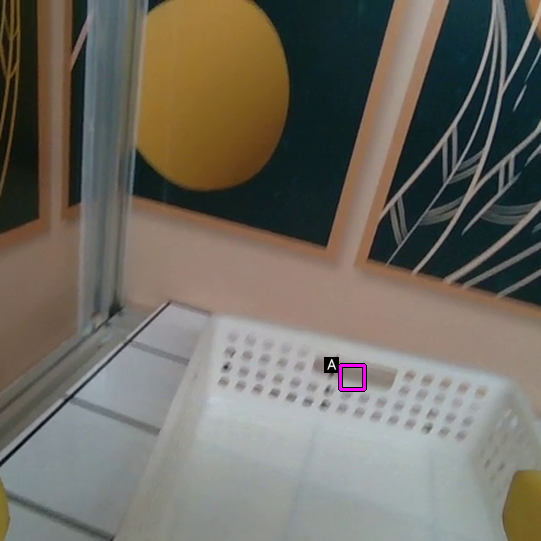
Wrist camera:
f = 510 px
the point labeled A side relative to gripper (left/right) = Right
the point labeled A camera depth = 42.1 centimeters
